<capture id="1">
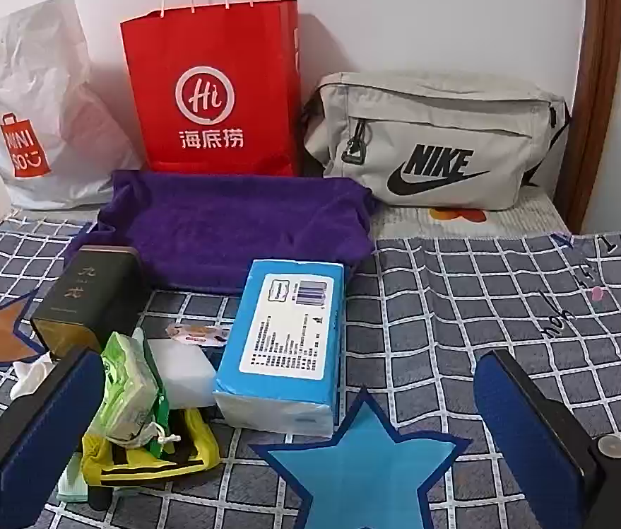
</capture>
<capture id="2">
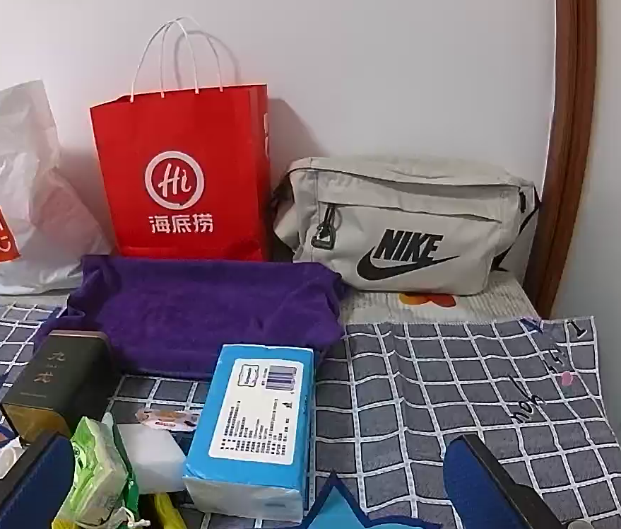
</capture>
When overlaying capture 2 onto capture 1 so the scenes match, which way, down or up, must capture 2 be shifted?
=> Up.
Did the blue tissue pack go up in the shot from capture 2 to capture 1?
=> Yes.
